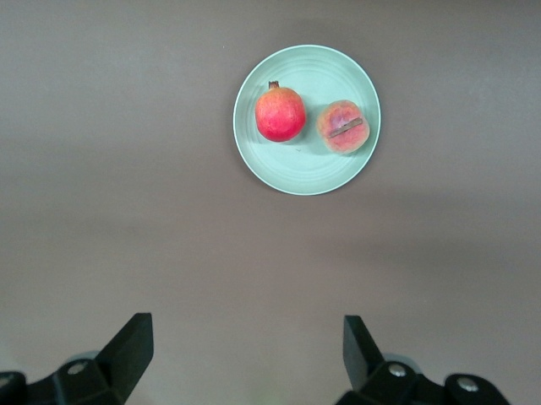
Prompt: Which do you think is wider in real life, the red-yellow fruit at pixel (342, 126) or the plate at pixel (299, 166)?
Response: the plate

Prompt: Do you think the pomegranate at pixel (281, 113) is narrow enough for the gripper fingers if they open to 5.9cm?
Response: nope

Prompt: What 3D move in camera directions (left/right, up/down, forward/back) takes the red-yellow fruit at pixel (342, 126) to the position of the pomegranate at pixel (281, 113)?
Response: 9cm to the left, 2cm up, 1cm back

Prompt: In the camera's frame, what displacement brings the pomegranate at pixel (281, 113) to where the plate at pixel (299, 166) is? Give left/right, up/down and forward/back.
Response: 3cm to the right, 7cm down, 8cm forward

